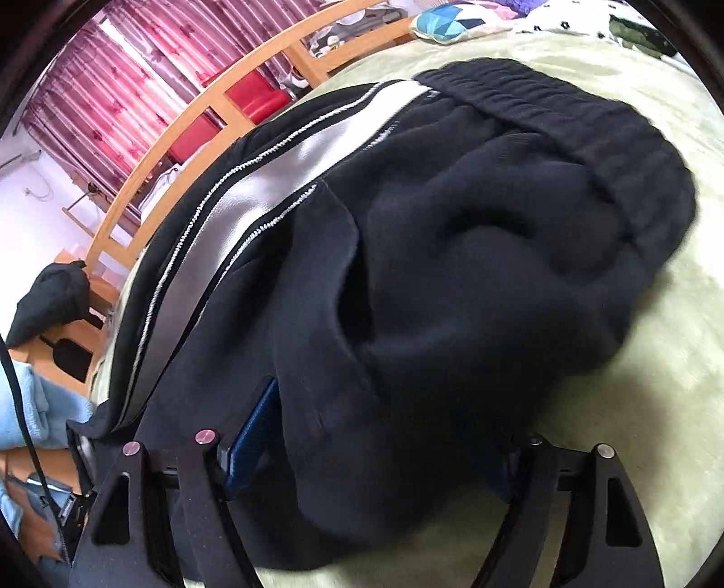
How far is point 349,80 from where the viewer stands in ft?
1.74

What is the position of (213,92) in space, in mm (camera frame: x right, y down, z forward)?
(-459, -638, 542)

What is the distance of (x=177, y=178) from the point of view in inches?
26.76

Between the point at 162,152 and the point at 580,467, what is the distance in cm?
103.6

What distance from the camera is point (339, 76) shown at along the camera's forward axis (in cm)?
59.7

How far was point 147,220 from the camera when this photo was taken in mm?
715

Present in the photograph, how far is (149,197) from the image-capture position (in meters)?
1.35

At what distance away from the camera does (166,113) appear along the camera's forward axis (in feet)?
4.14

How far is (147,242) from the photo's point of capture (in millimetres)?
763

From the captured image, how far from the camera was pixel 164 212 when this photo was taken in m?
0.73

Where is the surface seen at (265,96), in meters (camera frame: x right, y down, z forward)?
(-0.711, -1.464, 1.415)

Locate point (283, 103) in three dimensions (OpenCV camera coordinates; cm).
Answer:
(-48.2, -115.6, 120.8)

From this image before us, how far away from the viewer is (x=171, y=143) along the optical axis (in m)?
0.59
